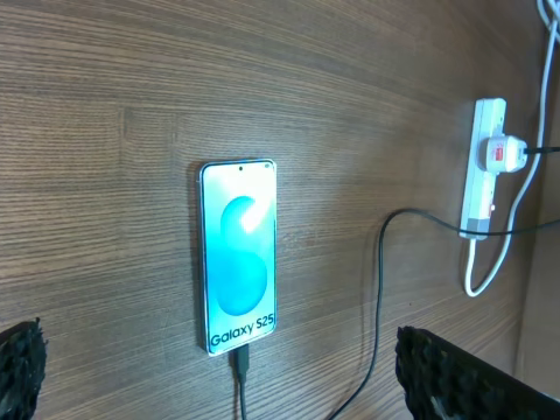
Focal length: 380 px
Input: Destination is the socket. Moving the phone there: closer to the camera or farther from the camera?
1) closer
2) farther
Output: 2
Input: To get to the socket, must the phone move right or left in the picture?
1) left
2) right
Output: 2
